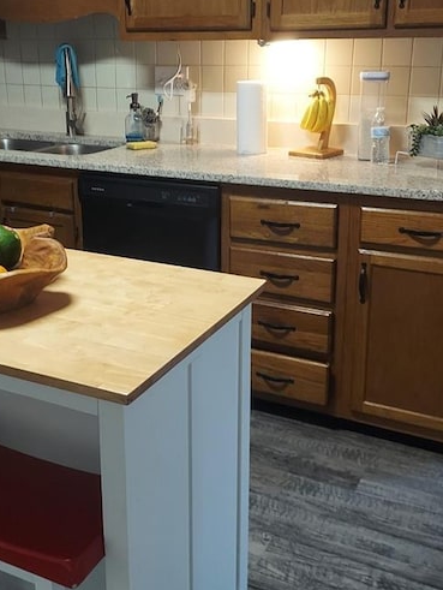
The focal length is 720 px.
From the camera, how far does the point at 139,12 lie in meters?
2.92

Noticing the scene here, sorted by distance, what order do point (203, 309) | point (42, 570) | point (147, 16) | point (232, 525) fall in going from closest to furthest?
point (42, 570) < point (203, 309) < point (232, 525) < point (147, 16)

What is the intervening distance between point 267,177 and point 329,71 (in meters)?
0.68

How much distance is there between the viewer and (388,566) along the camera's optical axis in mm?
2103

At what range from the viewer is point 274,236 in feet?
8.66

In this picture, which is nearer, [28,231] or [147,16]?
[28,231]

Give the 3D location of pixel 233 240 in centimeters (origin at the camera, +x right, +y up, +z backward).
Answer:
(4, 20, -272)

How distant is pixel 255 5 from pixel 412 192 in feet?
3.21

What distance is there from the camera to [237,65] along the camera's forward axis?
3.10 meters

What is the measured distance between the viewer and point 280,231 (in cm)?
262

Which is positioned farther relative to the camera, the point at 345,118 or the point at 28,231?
the point at 345,118

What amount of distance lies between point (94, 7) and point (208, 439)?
2213mm

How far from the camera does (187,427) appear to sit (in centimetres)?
140

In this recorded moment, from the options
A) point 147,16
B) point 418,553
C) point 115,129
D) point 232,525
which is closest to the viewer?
point 232,525

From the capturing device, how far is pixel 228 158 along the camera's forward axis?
9.64ft

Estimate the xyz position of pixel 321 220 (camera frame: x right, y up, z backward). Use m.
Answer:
(0.35, 0.26, -2.53)

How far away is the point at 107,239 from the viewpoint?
295 cm

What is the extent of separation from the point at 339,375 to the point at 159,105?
152 cm

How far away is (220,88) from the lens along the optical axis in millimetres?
3179

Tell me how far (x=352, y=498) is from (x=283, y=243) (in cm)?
89

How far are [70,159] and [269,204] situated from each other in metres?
0.89

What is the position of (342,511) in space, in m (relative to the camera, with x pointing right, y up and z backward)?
(0.37, -0.67, -2.33)

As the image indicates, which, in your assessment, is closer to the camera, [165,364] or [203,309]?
[165,364]
